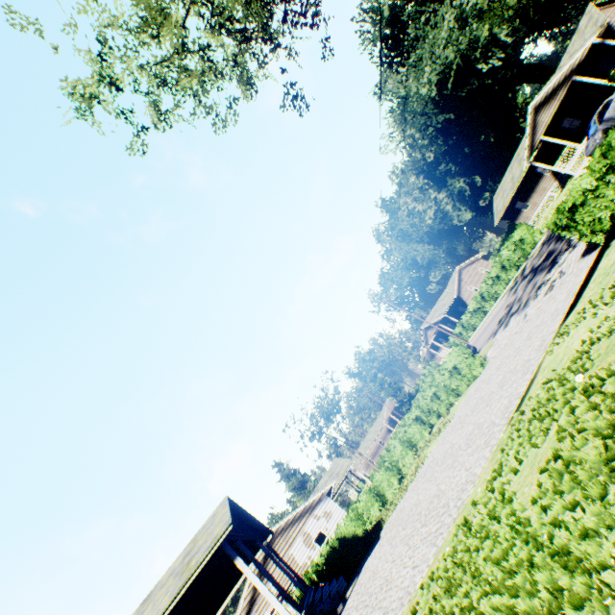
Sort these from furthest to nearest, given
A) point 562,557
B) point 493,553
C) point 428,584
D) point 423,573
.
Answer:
point 423,573 → point 428,584 → point 493,553 → point 562,557

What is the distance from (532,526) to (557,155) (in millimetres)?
45422

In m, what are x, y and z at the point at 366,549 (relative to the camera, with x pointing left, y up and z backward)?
(-2.93, -11.99, -15.25)

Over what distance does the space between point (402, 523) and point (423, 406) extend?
603 inches

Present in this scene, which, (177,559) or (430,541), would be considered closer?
(430,541)

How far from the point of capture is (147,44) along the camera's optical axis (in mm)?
13125

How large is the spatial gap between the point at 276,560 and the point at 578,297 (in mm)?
18092

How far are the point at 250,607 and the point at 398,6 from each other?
7451 cm

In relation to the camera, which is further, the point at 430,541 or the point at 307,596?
the point at 307,596

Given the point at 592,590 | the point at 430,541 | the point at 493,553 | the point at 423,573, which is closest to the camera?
the point at 592,590

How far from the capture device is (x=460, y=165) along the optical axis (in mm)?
53281

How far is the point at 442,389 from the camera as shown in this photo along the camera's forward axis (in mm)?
21406

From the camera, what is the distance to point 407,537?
8.63m

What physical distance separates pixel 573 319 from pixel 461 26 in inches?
2162

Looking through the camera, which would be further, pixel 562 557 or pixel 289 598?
pixel 289 598

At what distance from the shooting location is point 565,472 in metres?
2.93

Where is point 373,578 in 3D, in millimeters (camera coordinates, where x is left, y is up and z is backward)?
(-1977, -8152, -9234)

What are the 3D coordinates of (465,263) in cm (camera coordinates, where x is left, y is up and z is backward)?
(-2749, 760, -5347)

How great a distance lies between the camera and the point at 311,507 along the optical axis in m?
24.6

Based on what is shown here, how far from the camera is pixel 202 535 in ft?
43.0

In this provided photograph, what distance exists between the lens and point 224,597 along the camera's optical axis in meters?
16.6

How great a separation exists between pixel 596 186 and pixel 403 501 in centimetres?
1392

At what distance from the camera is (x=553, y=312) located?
10445mm
